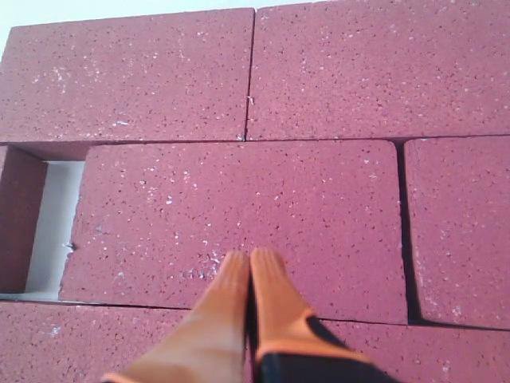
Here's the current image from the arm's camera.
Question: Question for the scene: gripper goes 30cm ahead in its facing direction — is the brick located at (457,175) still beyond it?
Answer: no

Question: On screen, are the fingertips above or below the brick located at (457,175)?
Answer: below

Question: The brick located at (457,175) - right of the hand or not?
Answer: yes

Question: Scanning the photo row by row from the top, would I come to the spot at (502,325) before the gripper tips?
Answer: no

